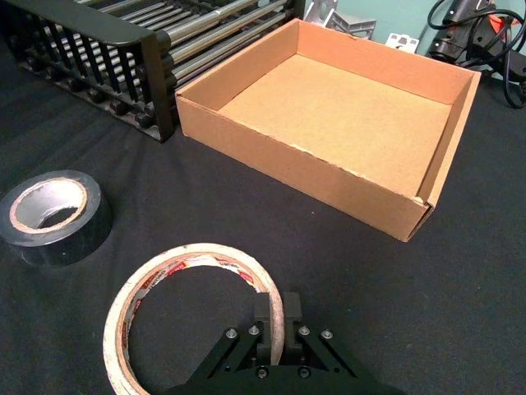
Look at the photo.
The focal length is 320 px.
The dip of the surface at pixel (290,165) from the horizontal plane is 88°.
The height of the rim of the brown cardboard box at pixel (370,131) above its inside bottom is 37 millimeters.
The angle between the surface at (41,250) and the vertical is 2°.
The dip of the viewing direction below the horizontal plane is 49°.
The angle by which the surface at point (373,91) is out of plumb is 90°.
